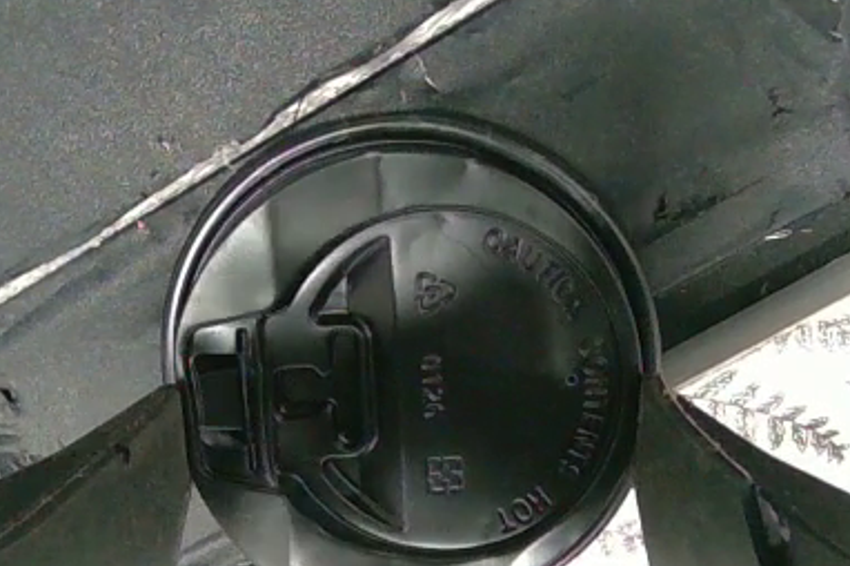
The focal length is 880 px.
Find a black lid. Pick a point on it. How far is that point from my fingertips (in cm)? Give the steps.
Where the fingertips would meet: pixel (415, 405), depth ≈ 14.9 cm
Black lid: pixel (410, 317), depth ≈ 14.1 cm
Forward = object depth − fingertip depth = 14.1 − 14.9 = -0.8 cm
Right of the fingertips ≈ -0.1 cm
Down from the fingertips ≈ -1.5 cm
Total distance = √(forward² + right² + down²) = √((-0.8)² + (-0.1)² + (-1.5)²) = 1.7 cm
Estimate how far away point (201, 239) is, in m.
0.14
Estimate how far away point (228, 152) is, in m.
0.15
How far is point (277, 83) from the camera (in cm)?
14.8
